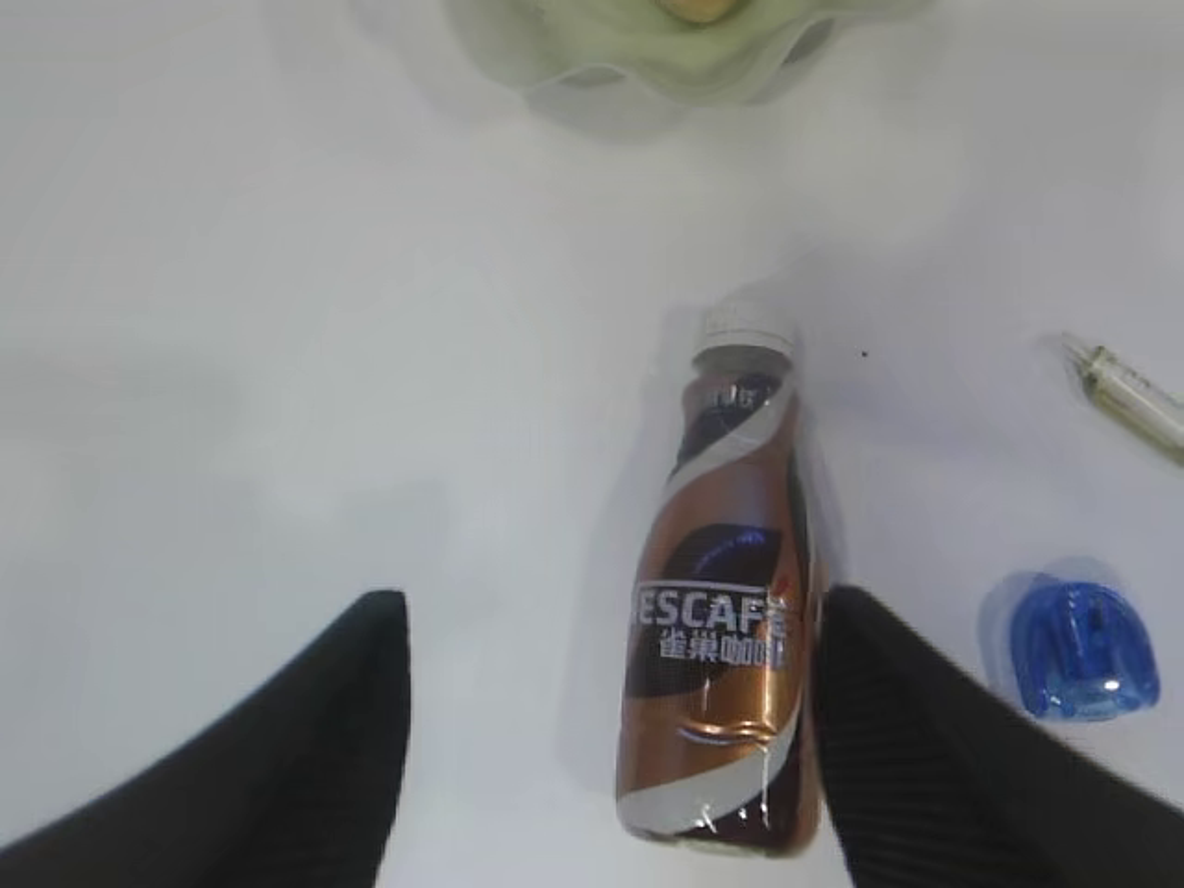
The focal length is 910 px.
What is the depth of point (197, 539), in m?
0.338
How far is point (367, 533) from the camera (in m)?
0.329
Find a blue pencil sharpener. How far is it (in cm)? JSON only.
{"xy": [1083, 648], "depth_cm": 27.2}
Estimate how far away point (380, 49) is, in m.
0.380
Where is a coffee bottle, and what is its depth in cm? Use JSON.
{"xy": [726, 611], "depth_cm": 24.9}
